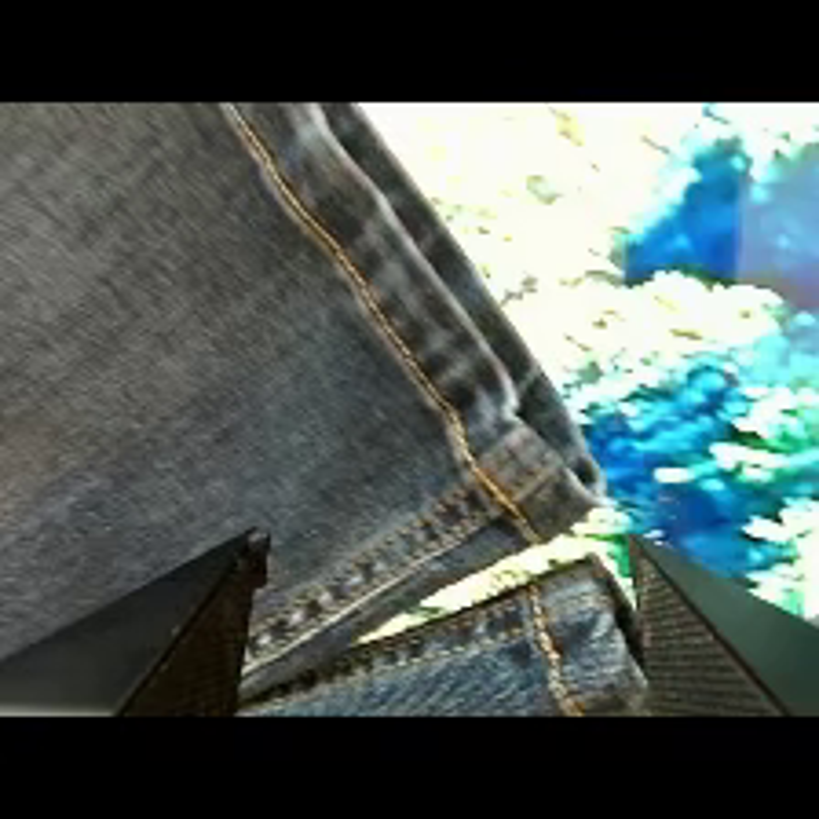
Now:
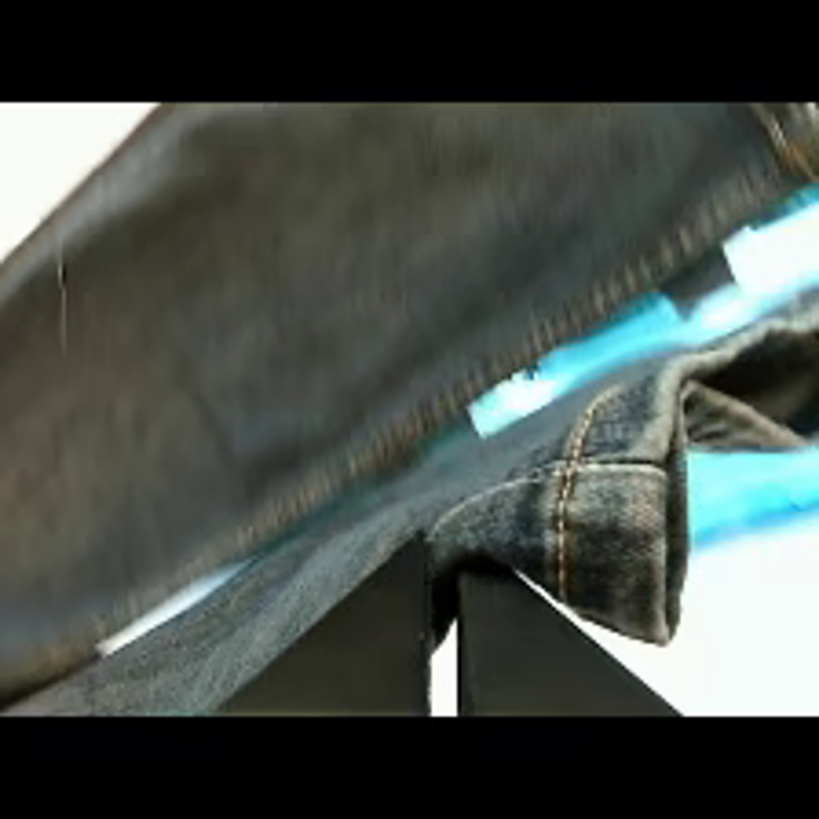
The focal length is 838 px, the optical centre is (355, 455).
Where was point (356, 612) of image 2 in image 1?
on the gripper
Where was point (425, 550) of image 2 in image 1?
on the gripper
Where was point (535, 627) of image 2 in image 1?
on the gripper
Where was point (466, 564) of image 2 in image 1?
on the gripper
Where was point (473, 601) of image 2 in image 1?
on the gripper
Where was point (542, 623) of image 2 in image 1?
on the gripper
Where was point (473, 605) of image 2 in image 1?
on the gripper
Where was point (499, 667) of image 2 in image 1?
on the gripper
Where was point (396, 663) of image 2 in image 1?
on the gripper
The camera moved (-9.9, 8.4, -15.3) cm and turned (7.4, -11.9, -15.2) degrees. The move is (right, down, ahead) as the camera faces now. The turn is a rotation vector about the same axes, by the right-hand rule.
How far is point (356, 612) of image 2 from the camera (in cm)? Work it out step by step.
In image 1: it moves with the camera, so can't triangulate
Depth ≈ 12.5 cm
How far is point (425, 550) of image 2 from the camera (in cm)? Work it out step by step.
In image 1: it moves with the camera, so can't triangulate
Depth ≈ 15.2 cm
